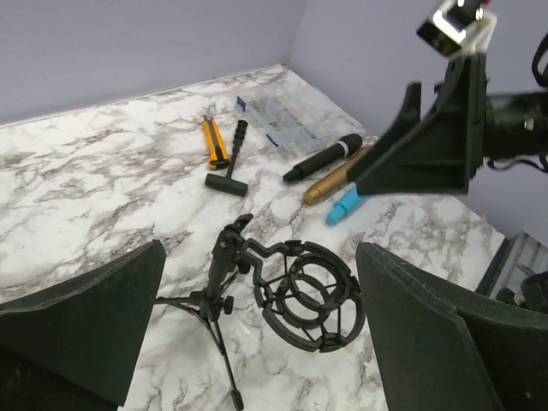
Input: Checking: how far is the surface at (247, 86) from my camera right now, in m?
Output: 0.815 metres
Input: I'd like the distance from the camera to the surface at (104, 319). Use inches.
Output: 3.8 inches
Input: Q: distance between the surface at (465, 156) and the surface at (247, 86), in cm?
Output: 66.3 centimetres
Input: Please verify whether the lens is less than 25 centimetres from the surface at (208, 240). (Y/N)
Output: N
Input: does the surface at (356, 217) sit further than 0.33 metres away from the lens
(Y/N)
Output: Y
